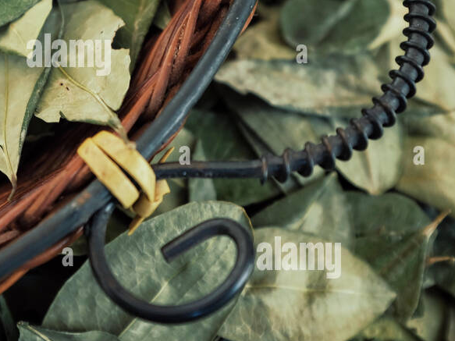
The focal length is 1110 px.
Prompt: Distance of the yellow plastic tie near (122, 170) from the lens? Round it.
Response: 19 cm

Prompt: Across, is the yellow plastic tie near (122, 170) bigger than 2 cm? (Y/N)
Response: N

